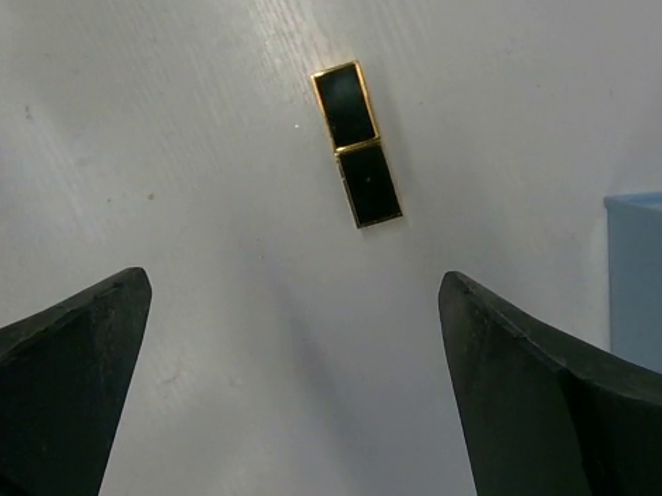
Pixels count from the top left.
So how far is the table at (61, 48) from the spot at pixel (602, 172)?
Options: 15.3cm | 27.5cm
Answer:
27.5cm
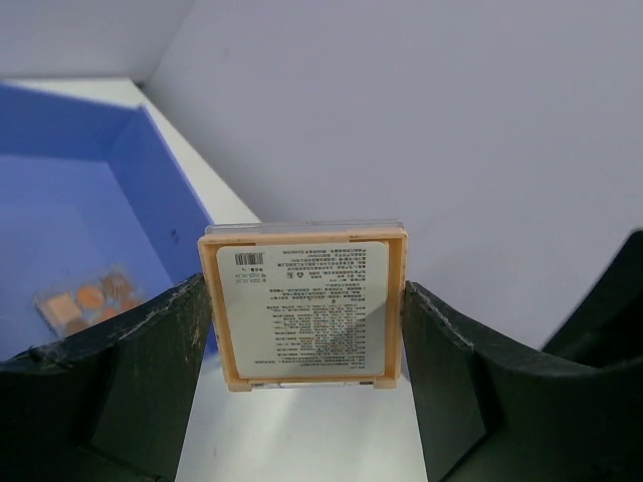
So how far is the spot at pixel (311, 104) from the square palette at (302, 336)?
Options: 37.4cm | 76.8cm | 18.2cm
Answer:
37.4cm
